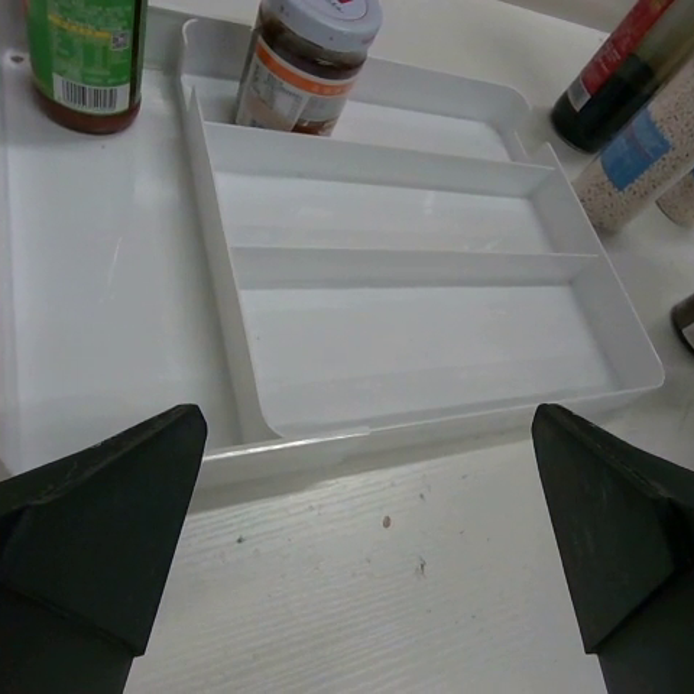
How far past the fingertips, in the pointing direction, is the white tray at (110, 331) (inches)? Roughly 3.6 inches.
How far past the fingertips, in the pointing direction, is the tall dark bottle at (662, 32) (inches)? Roughly 14.9 inches.
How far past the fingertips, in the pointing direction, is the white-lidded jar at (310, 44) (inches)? Roughly 8.6 inches.
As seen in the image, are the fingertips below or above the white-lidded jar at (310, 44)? The fingertips appear below the white-lidded jar at (310, 44) in the image.
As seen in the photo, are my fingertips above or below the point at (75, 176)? In the photo, the fingertips are below the point at (75, 176).
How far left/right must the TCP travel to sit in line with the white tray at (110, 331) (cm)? From here, 12.2 centimeters to the left.
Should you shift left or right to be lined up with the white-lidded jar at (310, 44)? Pretty sure it's left.
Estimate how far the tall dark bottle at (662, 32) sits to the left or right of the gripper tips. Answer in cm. That's 21.8 centimeters to the right.
